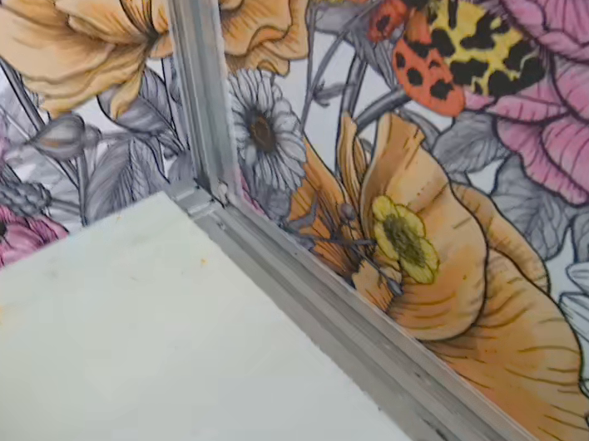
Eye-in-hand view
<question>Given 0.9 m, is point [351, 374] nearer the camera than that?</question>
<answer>Yes.</answer>
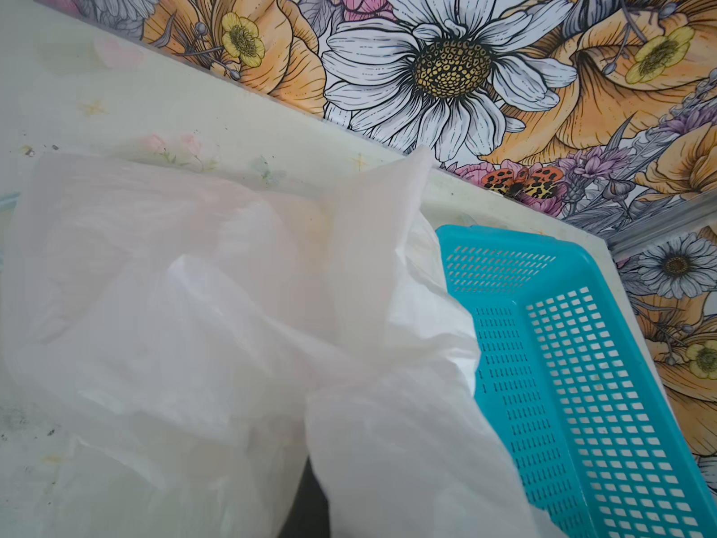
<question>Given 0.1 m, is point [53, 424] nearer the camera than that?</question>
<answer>No.</answer>
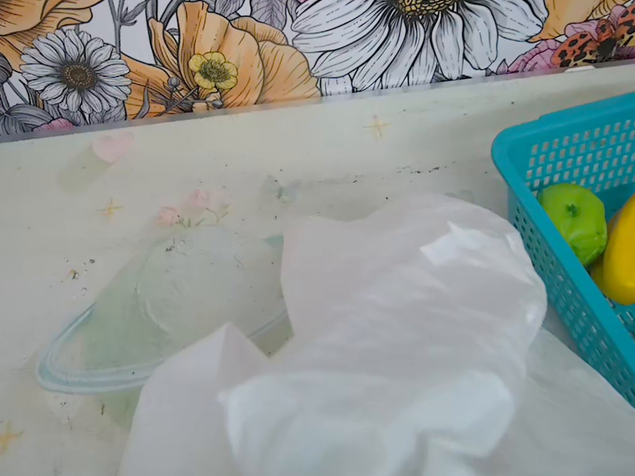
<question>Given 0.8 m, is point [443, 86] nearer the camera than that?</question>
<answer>Yes.</answer>
